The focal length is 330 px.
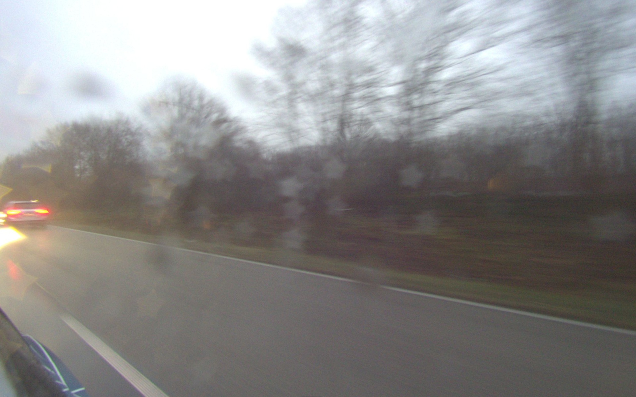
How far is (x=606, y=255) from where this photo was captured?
6.59 meters

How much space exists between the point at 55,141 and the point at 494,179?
53.5 metres

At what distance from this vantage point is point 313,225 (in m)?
12.0

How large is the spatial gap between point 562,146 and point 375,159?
508cm

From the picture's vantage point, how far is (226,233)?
14361 millimetres

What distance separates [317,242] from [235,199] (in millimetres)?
7357

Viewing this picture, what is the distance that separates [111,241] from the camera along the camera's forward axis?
1300 cm

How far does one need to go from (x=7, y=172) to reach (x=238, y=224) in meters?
85.3

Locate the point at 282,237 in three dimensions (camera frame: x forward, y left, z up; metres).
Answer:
(12.16, 1.12, -1.42)

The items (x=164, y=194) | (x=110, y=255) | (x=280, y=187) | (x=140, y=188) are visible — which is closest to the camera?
(x=110, y=255)

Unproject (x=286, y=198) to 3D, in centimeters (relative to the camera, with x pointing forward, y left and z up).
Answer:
(1493, 122, -5)

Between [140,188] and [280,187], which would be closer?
[280,187]

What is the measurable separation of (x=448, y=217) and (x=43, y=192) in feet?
200

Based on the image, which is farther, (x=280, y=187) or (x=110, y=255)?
(x=280, y=187)

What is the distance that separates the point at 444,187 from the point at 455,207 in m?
1.91

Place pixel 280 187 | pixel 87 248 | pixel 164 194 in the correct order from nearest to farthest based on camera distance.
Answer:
pixel 87 248 → pixel 280 187 → pixel 164 194

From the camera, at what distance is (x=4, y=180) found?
234ft

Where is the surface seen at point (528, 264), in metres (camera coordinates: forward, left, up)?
(7.07, -4.61, -1.40)

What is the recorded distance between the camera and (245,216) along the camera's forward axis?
15398mm

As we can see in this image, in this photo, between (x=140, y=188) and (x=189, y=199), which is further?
(x=140, y=188)

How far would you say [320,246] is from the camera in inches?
407

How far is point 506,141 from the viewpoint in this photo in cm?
974

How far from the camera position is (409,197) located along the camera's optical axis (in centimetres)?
1027
